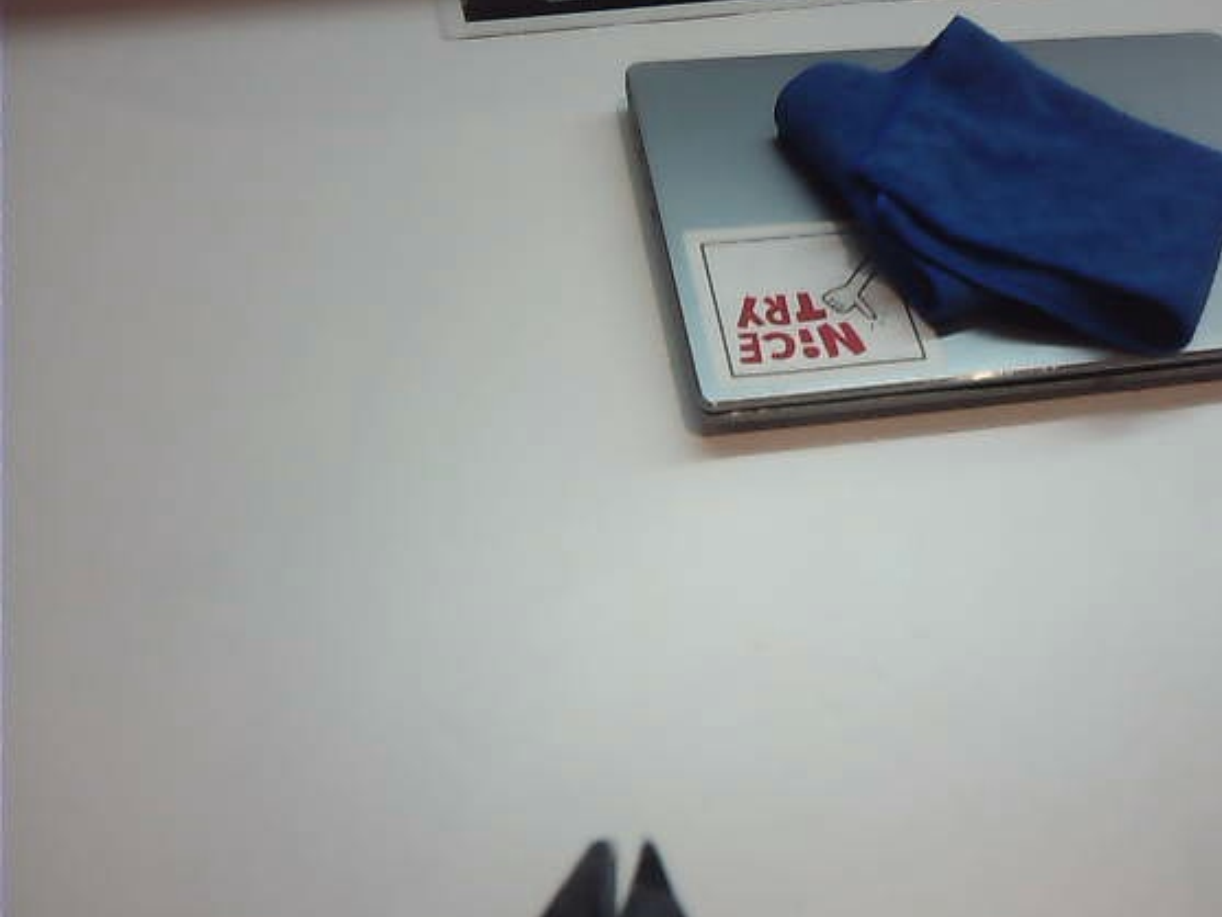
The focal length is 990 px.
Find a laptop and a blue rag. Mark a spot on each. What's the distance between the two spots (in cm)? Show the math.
Laptop: at (797, 332), depth ≈ 39.1 cm
Blue rag: at (997, 185), depth ≈ 42.9 cm
Gap in the image plane ≈ 11.2 cm
Depth gap = 42.9 − 39.1 = 3.8 cm
Straight-line distance = √(gap in the image plane² + depth gap²) = √(11.2² + 3.8²) = 11.8 cm
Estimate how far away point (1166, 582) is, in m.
0.35
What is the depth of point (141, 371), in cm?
39.0
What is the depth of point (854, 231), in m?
0.43
